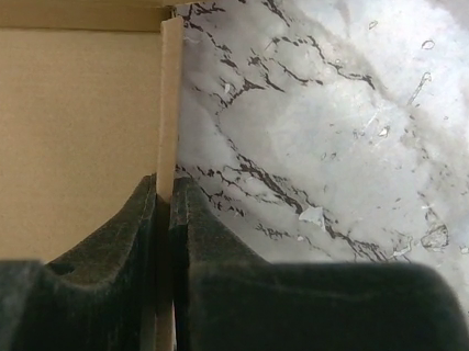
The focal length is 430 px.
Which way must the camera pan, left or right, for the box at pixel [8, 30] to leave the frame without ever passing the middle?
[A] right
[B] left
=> A
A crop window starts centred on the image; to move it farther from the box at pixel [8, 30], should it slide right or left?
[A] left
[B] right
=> B
